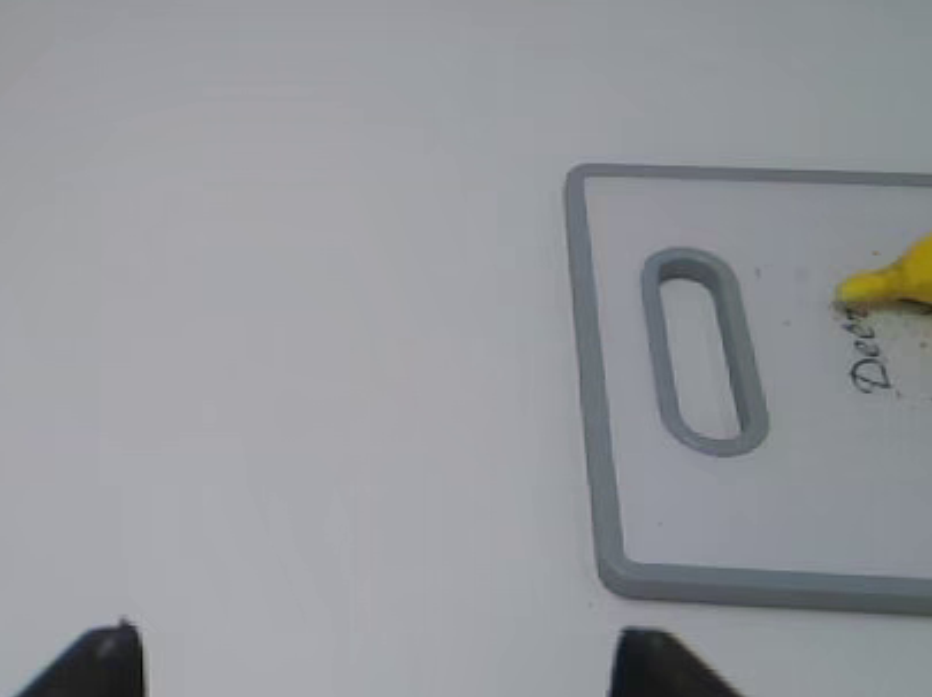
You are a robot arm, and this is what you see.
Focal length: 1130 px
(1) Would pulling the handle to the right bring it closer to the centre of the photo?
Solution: no
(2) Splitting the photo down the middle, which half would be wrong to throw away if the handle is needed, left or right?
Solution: right
